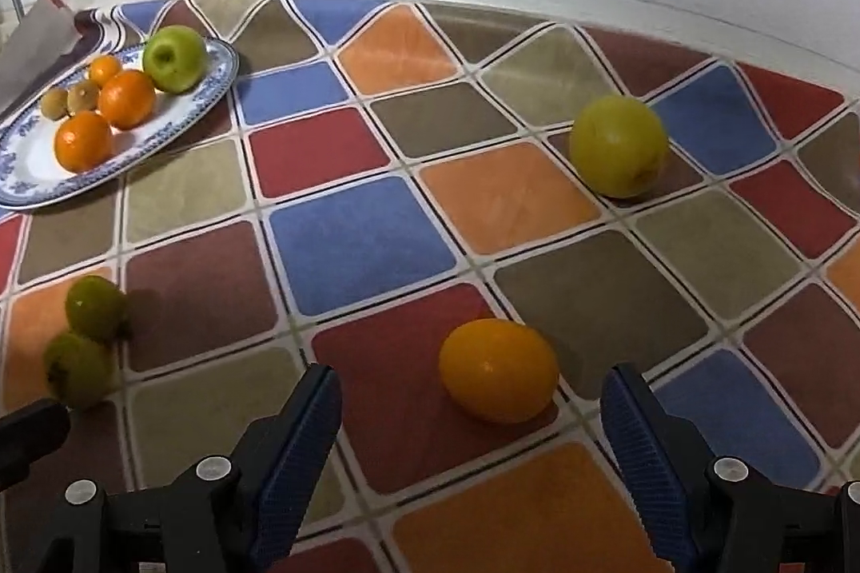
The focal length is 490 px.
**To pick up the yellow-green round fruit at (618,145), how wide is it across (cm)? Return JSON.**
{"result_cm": 5.0}

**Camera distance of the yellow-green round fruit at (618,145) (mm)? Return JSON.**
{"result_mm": 213}

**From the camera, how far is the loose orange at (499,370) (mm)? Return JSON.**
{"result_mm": 143}

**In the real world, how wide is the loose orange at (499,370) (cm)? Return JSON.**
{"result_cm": 3.9}

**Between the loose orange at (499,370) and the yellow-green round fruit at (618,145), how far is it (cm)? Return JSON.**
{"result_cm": 12.2}

